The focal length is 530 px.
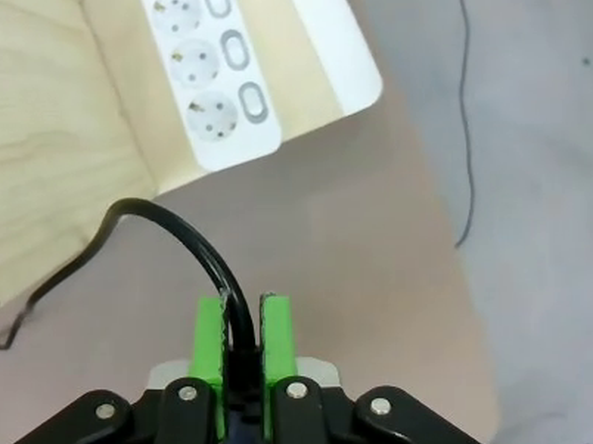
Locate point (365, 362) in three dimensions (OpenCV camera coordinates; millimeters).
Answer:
(71, 142, 529)

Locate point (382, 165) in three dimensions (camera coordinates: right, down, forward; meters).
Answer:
(0.081, -0.051, 0.494)

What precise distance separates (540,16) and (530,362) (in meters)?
1.059

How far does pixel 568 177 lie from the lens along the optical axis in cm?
147.7

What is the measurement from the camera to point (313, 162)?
491 millimetres

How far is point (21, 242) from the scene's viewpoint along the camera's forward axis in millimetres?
199

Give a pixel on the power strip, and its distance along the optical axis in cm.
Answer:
[208, 58], 38.1 cm

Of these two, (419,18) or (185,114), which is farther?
(419,18)

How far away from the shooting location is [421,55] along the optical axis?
140.2cm

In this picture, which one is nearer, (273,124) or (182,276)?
(273,124)

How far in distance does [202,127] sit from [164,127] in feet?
0.179

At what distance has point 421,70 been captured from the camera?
1.412 metres

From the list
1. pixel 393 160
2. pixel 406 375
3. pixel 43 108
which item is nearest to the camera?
pixel 43 108

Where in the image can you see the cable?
(179, 235)

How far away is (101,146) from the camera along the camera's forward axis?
33.8 cm

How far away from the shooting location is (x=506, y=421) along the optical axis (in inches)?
64.11

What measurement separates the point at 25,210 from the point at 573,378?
1840 millimetres

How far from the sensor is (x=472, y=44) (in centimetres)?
139.6

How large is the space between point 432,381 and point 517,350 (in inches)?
47.58
